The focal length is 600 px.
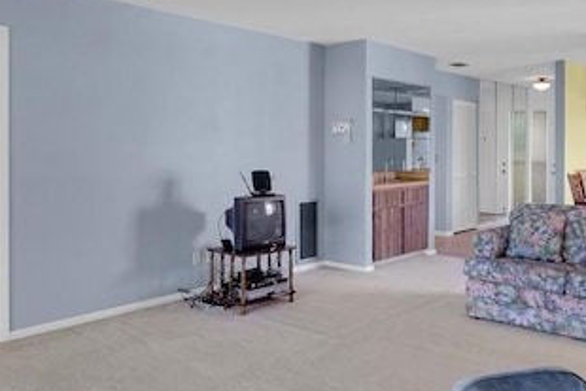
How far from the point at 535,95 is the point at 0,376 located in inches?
379

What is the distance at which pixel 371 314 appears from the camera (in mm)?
4862

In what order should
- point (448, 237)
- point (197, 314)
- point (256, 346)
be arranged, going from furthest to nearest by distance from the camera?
point (448, 237), point (197, 314), point (256, 346)

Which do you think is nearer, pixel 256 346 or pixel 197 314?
pixel 256 346

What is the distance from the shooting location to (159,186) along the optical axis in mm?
5068

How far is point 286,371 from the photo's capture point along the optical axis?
3.66 m

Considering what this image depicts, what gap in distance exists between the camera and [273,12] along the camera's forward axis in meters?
4.99

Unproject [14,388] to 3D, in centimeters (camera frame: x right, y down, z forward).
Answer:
(-153, 105, 336)

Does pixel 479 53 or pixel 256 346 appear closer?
pixel 256 346

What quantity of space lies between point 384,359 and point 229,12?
9.92ft

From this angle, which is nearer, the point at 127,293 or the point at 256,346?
the point at 256,346

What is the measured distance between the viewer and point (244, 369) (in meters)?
3.69

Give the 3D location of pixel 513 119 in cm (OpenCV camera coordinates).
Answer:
(379, -132, 1038)

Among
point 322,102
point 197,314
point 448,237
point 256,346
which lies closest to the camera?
point 256,346

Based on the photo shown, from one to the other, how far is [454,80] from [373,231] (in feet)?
11.3

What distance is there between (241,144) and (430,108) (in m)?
2.94

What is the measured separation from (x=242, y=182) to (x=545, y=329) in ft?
9.48

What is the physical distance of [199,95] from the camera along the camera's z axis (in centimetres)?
534

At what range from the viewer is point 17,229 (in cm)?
415

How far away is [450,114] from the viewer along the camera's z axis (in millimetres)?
8677

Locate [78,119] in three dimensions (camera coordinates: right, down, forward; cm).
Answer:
(-160, -57, 443)

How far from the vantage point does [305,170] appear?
656cm

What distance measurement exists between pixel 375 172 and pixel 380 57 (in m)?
1.31
